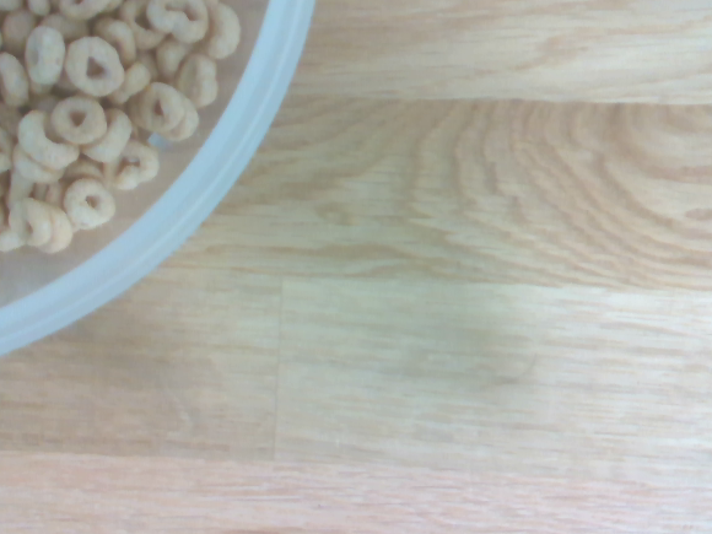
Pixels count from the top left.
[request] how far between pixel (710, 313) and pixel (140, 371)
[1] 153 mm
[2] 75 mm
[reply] [1]
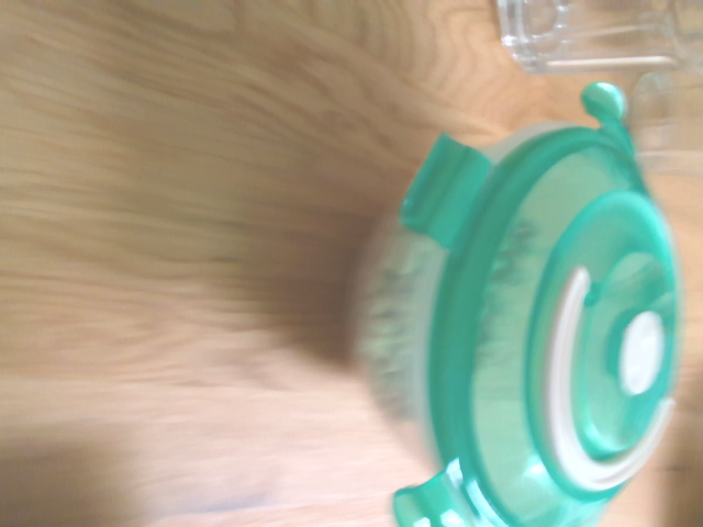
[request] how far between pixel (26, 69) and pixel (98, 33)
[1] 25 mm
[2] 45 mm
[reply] [1]
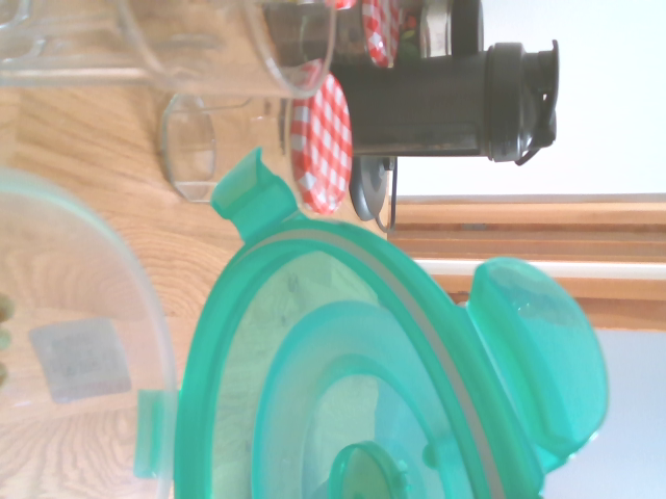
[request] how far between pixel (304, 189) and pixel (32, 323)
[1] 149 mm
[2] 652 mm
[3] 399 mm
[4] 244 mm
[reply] [1]
